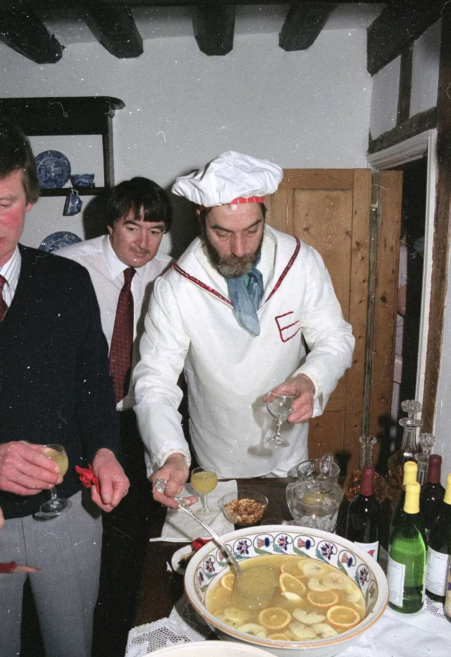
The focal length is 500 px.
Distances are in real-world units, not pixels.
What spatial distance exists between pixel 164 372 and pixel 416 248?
2.62m

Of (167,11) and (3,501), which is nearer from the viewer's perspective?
(3,501)

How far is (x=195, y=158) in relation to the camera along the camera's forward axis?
12.3 ft

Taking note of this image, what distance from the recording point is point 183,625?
105 cm

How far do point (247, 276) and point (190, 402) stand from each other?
640 mm

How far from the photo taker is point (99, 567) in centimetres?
175

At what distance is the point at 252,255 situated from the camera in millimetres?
1979

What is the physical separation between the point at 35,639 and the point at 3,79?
3.62 m

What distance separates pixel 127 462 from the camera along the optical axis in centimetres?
301

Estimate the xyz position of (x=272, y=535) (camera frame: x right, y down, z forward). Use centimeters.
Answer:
(11, 48, 116)

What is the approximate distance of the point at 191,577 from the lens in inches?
39.4

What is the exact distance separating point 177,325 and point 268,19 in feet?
7.84

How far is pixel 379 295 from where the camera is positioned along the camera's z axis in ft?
11.9

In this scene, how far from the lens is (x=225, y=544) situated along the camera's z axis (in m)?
1.12

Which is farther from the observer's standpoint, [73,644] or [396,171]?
[396,171]

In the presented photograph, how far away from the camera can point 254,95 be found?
12.1 ft

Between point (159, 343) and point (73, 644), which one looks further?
point (159, 343)

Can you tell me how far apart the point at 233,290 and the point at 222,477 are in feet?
2.48

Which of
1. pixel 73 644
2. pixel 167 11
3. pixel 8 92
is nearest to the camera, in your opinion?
pixel 73 644

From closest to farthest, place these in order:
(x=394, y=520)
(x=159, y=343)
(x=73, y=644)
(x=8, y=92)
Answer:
(x=394, y=520) < (x=73, y=644) < (x=159, y=343) < (x=8, y=92)

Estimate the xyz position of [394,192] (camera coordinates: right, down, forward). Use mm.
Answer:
(1171, -941, 3488)

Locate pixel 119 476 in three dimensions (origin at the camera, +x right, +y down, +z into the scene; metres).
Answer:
(-0.30, 0.42, 1.44)

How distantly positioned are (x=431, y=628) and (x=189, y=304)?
141 cm
